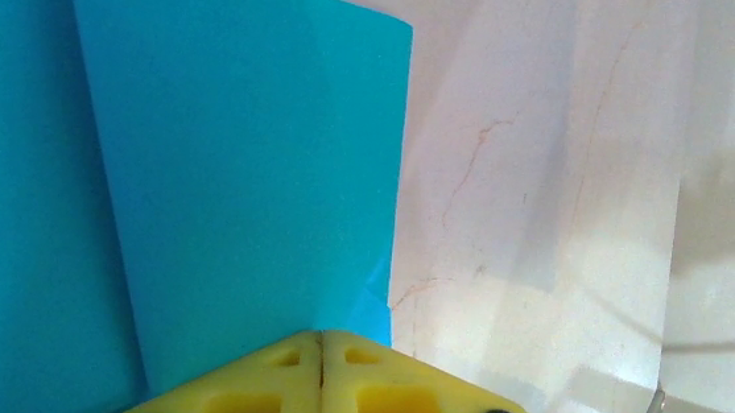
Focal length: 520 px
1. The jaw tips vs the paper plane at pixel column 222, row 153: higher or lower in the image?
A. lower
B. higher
A
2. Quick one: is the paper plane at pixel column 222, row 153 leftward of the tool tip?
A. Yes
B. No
A
